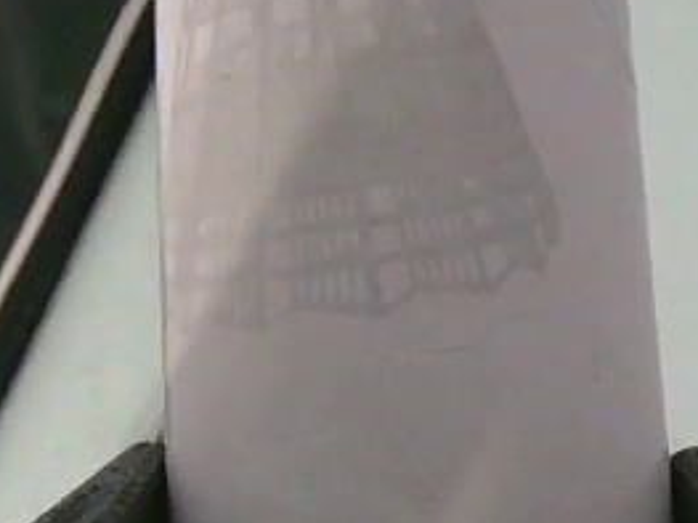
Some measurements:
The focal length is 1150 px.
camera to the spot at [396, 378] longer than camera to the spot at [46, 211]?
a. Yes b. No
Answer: b
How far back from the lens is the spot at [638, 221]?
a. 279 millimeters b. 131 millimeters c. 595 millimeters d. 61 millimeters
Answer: b
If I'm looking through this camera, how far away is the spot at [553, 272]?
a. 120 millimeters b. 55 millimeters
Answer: a
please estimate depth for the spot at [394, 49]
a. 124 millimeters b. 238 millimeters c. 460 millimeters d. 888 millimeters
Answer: a
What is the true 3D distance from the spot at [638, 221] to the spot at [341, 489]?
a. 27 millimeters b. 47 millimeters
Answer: b
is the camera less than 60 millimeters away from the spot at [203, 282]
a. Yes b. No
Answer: b
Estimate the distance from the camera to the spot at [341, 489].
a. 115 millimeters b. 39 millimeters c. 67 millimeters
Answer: a
